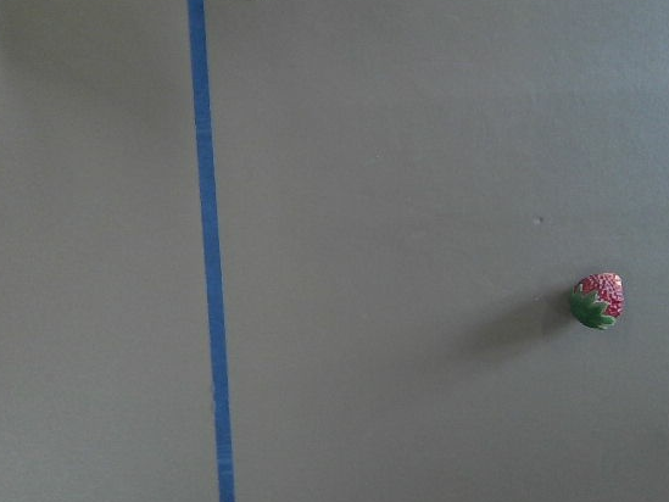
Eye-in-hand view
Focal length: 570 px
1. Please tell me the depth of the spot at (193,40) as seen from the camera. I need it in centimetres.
The camera is 34.0 centimetres from the spot at (193,40).
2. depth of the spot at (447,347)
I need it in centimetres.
Around 35.6 centimetres.
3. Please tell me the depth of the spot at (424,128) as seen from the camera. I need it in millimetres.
Somewhere near 345 millimetres.
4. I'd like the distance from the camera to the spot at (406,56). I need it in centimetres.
It's roughly 34.2 centimetres from the lens.
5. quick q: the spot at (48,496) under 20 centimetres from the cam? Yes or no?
no
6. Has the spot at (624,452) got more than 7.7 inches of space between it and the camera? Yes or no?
yes
